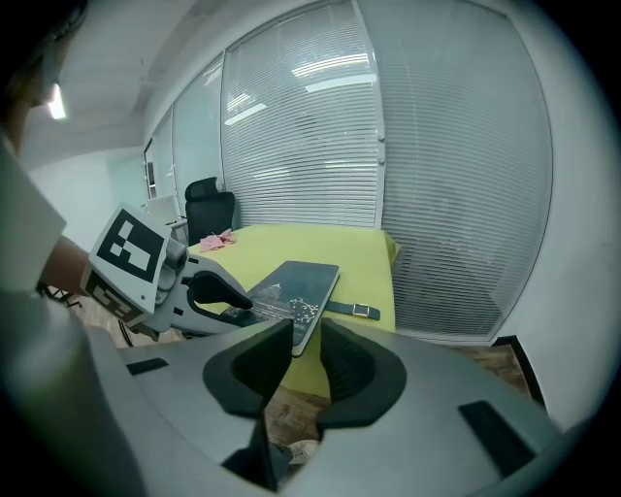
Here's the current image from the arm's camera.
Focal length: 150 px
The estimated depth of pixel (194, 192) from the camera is 907 mm.
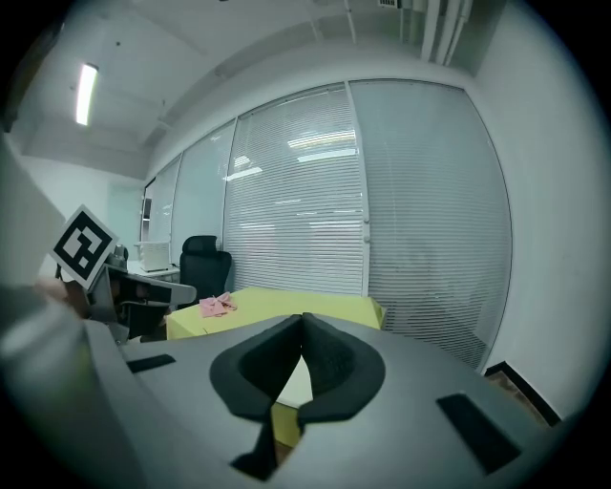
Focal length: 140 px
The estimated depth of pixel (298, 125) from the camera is 911 mm.
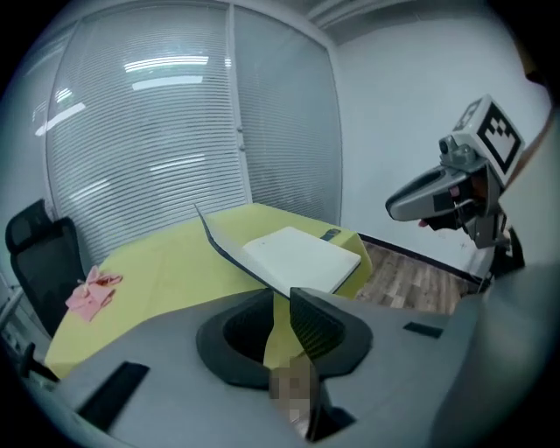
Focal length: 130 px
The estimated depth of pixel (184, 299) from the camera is 165 mm.
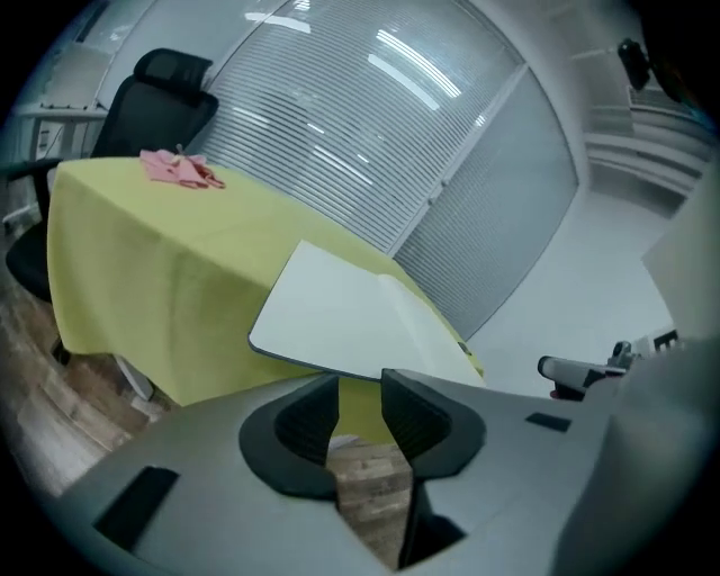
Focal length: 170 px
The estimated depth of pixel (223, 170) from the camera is 351 mm.
